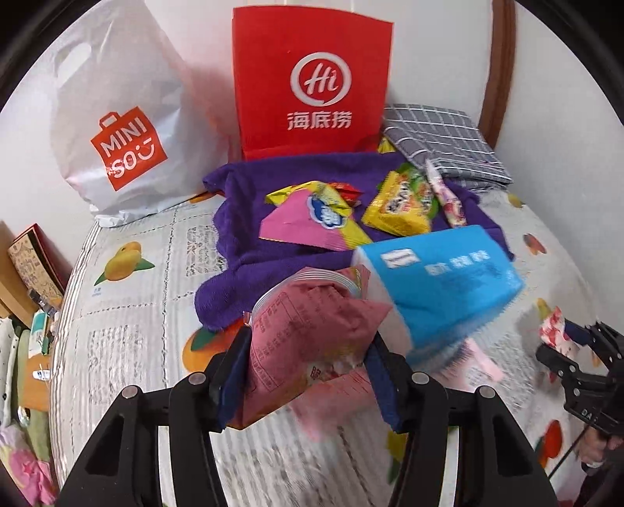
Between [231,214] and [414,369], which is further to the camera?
[231,214]

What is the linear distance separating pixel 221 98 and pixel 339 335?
0.439 metres

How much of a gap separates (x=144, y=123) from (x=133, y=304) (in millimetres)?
210

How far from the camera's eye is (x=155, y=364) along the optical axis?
0.529ft

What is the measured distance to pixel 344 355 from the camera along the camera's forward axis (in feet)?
0.324

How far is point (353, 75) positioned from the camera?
252 mm

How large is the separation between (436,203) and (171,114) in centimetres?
35.7

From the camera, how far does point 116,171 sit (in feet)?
0.713

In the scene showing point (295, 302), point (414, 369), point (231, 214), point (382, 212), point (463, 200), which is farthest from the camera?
point (463, 200)

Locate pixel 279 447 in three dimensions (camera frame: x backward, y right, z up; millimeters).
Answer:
(-130, -19, -121)

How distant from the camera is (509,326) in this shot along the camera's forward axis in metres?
0.188

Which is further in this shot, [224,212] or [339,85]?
[339,85]

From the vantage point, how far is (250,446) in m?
0.129

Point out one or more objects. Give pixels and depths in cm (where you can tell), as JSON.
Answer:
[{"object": "red Haidilao paper bag", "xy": [312, 82], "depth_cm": 25.0}, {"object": "blue tissue pack", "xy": [440, 280], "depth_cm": 15.2}, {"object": "purple towel", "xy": [249, 257], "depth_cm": 19.1}, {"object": "white Miniso bag", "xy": [116, 128]}, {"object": "dark pink snack bag", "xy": [312, 335], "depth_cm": 9.4}]

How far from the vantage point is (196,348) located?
0.175 m

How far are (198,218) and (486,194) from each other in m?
0.526

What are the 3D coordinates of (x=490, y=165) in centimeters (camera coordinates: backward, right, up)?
(-38.6, 41.7, 23.8)

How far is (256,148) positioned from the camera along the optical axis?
1.026ft
